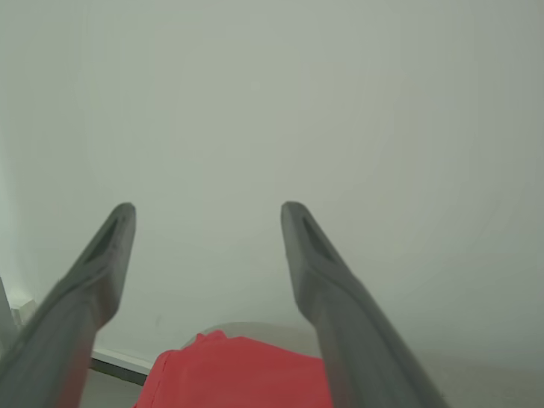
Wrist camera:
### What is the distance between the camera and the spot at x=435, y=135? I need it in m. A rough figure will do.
Approx. 0.49 m

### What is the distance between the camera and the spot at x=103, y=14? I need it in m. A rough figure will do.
Approx. 0.55 m

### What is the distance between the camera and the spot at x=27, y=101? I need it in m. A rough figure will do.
Approx. 0.63 m

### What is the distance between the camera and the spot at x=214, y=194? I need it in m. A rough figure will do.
Approx. 0.58 m

